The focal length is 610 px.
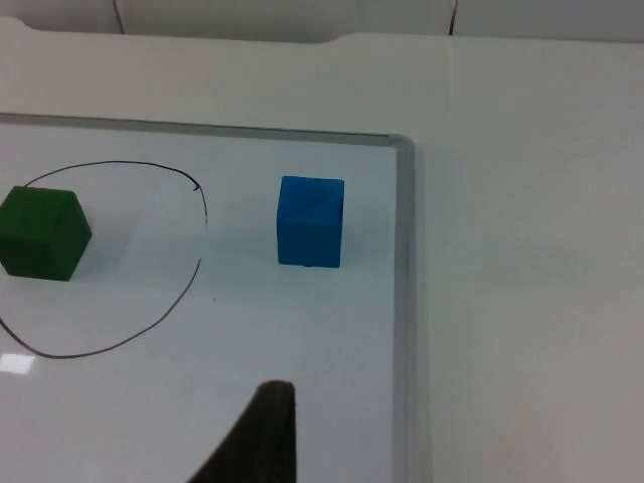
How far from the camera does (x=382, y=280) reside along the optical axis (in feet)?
1.542

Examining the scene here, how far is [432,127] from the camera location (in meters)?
0.601

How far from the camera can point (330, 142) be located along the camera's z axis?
579mm

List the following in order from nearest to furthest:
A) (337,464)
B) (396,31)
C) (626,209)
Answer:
(337,464) < (626,209) < (396,31)

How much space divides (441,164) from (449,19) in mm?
248

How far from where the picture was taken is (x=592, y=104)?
62.5cm

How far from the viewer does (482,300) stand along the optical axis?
0.461 meters

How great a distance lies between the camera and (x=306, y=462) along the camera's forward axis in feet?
1.230

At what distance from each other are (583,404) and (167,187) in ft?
1.208

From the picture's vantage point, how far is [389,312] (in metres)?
0.450

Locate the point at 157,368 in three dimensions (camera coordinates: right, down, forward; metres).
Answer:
(-0.111, 0.075, 0.419)

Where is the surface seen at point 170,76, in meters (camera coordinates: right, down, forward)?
(-0.159, -0.194, 0.655)

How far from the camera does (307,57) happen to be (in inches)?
26.84

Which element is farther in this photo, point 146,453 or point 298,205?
point 298,205

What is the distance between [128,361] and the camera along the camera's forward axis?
1.386 ft

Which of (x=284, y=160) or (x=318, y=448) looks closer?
(x=318, y=448)

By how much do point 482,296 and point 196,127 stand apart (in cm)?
31.5

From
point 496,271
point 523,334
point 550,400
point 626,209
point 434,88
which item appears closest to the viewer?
point 550,400

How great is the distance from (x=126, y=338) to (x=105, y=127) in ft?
0.818

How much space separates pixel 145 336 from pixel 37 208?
123 millimetres

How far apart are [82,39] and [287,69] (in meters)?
0.241

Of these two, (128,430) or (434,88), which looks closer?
(128,430)

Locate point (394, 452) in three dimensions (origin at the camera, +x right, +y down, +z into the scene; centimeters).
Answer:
(4.5, 11.9, 37.9)
